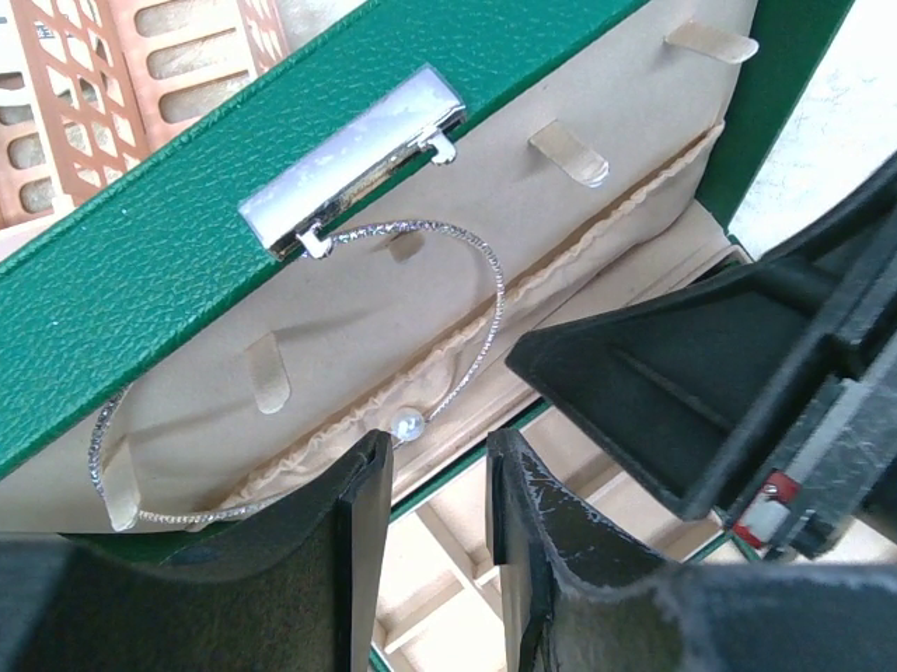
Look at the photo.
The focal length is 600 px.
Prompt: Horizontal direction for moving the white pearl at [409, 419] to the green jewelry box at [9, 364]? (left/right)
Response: left

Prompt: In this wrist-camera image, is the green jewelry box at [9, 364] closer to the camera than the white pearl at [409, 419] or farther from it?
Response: closer

